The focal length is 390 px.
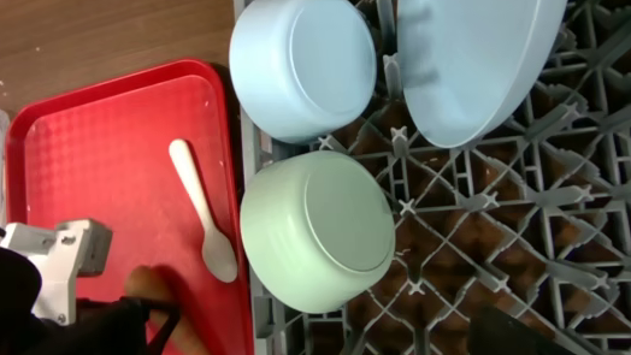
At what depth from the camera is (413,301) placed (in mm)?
337

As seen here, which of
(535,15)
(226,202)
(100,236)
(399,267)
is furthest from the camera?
(226,202)

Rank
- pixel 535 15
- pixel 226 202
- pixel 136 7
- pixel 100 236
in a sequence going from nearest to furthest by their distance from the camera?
1. pixel 535 15
2. pixel 100 236
3. pixel 226 202
4. pixel 136 7

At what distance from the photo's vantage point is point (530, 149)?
32.3cm

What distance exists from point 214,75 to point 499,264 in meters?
0.320

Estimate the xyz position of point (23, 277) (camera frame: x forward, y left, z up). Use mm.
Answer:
(201, 156, -54)

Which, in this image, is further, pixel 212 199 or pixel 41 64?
pixel 41 64

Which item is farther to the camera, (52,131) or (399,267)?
(52,131)

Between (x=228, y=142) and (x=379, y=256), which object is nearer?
(x=379, y=256)

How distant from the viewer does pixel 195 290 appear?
0.392 m

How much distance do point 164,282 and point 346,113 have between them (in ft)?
0.865

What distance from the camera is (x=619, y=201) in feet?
0.980

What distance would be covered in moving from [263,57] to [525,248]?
25.2cm

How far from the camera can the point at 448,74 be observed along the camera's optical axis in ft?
0.992

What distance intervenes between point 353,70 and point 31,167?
0.417m

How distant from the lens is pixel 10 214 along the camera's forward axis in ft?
1.472

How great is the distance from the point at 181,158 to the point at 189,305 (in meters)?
0.151

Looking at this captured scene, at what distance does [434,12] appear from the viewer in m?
0.315

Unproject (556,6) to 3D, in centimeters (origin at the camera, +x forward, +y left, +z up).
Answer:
(16.9, -10.3, 7.3)

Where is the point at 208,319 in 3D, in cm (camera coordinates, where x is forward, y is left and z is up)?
(38.5, 10.6, -14.2)

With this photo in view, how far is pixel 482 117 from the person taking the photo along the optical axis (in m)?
0.222

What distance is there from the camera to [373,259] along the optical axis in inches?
10.38

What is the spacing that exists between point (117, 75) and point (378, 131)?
31.2cm
